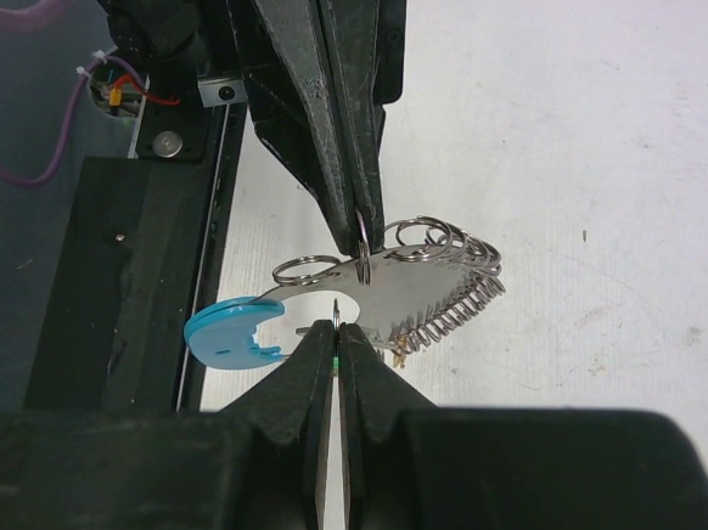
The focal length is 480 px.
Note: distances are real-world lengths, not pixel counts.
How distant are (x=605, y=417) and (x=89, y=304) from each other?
1.599ft

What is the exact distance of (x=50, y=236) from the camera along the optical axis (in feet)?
1.52

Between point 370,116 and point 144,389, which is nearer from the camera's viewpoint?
point 370,116

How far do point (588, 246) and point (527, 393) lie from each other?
0.15 meters

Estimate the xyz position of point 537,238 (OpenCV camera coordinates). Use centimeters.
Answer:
(17.6, -2.5, 46.4)

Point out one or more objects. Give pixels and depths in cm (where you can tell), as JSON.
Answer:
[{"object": "green key", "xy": [336, 364]}, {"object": "blue tag", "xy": [232, 331], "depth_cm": 18.2}]

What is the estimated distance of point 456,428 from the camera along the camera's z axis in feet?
0.11

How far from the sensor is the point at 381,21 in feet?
0.56

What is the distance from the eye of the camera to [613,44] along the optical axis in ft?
1.74

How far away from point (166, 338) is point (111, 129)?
235mm

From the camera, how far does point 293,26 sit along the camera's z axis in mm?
130

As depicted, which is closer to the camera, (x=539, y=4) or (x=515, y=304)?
(x=515, y=304)

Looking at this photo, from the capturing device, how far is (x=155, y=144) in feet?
1.59

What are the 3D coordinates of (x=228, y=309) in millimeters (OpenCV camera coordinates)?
(-45, 16, 169)

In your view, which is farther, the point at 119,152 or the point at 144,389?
the point at 119,152

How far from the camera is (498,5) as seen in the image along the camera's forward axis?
548 mm

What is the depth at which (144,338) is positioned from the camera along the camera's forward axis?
433 millimetres

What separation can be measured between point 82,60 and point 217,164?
20.7 cm
